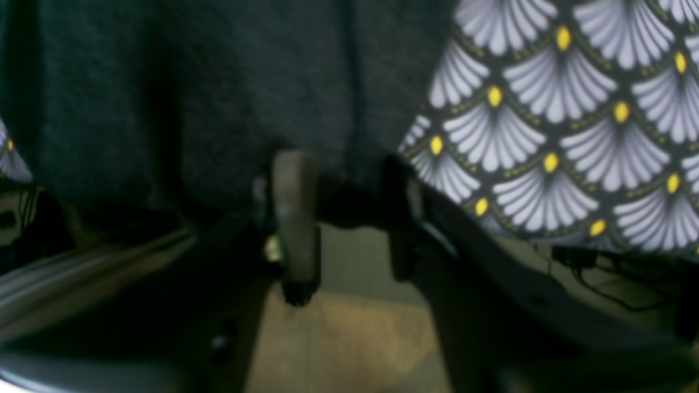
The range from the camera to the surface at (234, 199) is 13.6 centimetres.
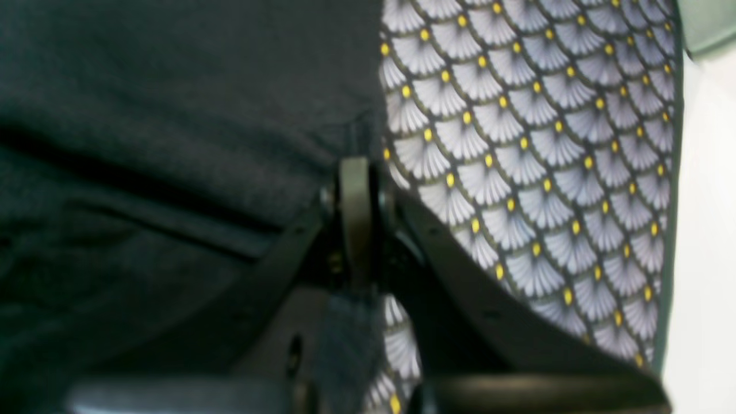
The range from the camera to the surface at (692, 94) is 22.1 centimetres.
